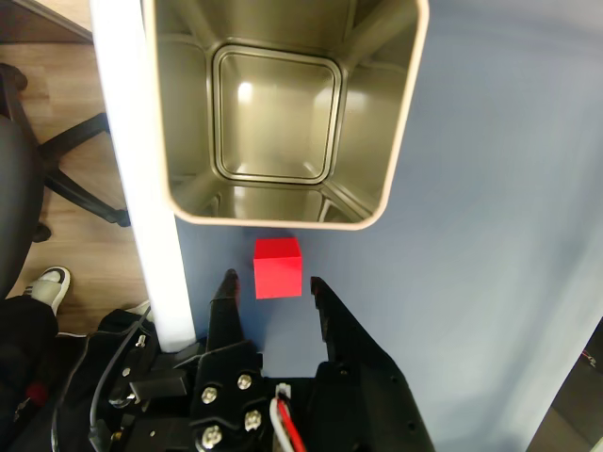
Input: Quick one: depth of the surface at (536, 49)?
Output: Around 16.1 cm.
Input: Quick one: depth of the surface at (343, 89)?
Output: Around 14.7 cm.
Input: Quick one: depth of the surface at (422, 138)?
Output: Around 17.5 cm.
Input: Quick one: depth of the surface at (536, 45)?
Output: Around 16.0 cm.
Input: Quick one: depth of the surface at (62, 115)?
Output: Around 65.2 cm.
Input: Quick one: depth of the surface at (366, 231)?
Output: Around 19.5 cm.
